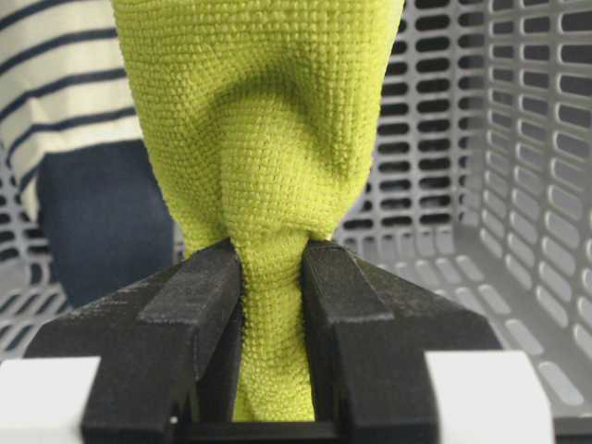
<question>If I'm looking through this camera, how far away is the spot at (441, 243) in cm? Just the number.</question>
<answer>43.2</answer>
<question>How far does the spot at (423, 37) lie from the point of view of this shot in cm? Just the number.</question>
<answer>37.8</answer>
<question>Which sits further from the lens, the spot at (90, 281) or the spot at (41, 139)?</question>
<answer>spot at (90, 281)</answer>
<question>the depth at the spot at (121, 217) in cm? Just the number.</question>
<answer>35.7</answer>
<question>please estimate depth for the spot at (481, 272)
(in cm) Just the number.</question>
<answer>39.7</answer>
